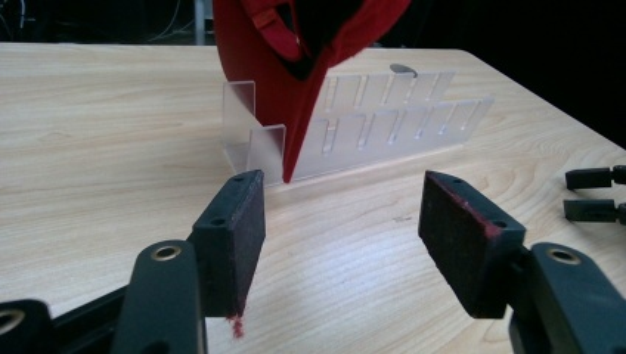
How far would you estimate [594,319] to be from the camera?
0.050 meters

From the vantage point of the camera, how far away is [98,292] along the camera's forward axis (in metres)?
0.215

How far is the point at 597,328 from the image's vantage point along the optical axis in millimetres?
48

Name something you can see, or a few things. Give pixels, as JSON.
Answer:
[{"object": "red cap", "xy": [296, 67]}, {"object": "clear slotted rack", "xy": [355, 126]}]

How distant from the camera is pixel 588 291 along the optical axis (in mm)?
55

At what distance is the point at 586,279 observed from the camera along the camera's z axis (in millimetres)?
58

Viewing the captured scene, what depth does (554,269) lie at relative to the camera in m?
0.060

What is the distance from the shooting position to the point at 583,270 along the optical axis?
60mm

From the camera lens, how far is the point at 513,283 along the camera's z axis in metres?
0.070
